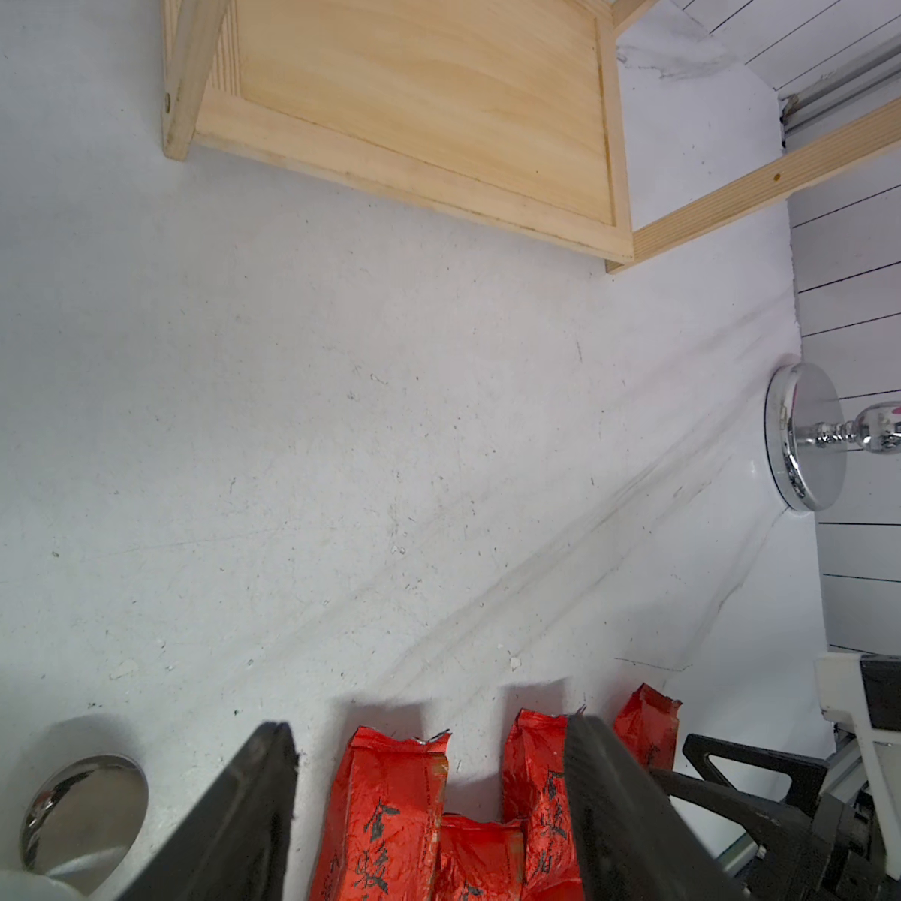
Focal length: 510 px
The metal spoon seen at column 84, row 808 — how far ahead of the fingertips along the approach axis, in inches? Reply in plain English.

1.5 in.

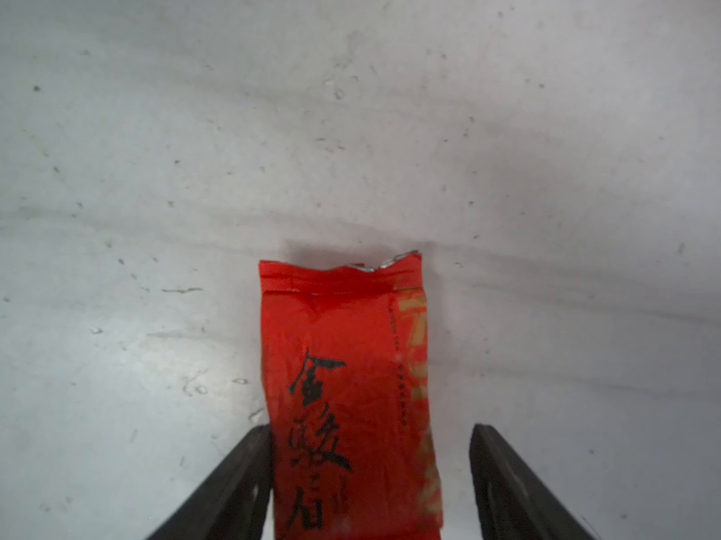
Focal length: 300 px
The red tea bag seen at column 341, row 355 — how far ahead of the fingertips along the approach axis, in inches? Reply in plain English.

0.2 in.

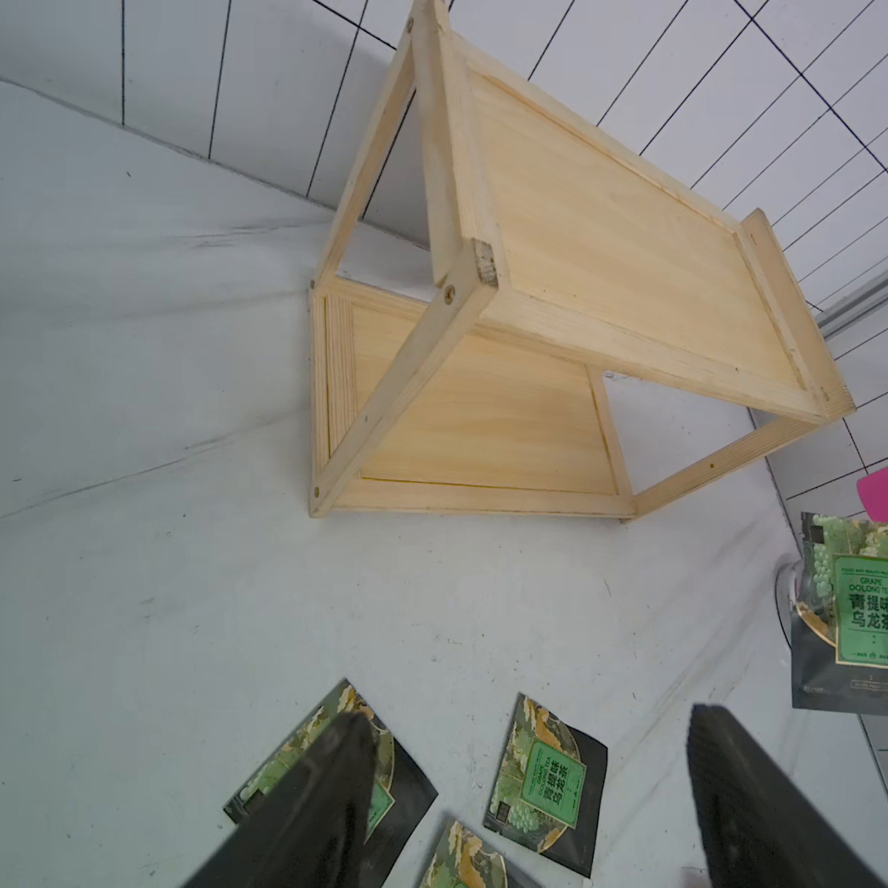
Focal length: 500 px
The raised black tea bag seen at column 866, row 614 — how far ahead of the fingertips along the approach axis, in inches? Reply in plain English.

4.6 in.

